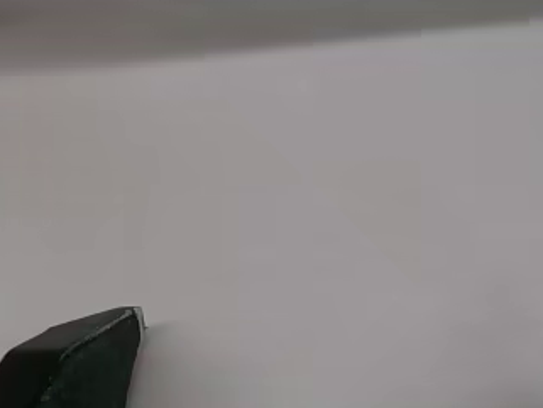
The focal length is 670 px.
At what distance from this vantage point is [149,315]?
11.7 cm

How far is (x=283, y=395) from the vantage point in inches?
4.21

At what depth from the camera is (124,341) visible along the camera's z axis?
0.098 metres

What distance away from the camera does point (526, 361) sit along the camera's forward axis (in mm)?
112

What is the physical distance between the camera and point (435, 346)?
11.5cm

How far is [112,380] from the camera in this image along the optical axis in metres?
0.089

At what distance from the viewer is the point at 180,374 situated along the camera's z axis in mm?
108

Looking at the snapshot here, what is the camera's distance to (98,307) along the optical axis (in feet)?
0.384

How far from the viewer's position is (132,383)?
10.6 cm
